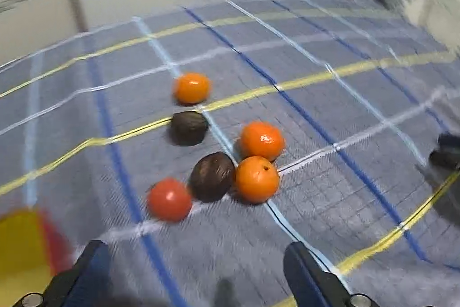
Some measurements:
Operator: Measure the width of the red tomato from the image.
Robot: around 1.4 in
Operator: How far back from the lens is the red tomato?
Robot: around 8.3 in
